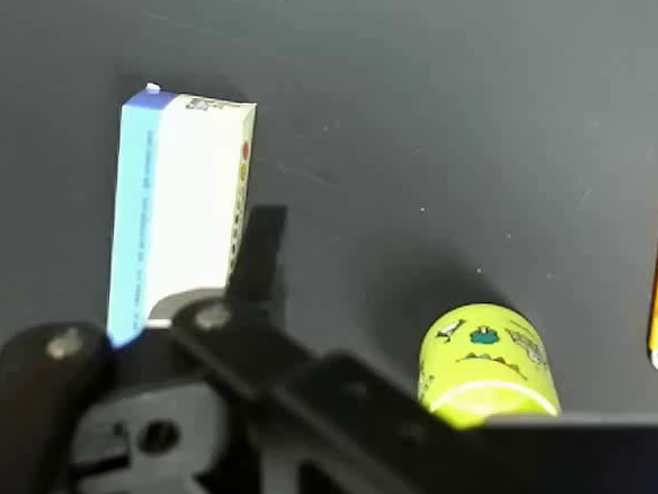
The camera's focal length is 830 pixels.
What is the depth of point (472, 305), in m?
0.548
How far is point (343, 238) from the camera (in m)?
0.547
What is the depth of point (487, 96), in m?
0.511
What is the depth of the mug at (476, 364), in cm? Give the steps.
Physical size ≈ 7.9 cm
Edge pixels: (418, 372), (547, 355)
Apparent size = sqrt((547 - 418)^2 + (372 - 355)^2) = 130 px
Depth = focal length * physical size / apparent size = 830 * 7.9 / 130 = 50.4 cm
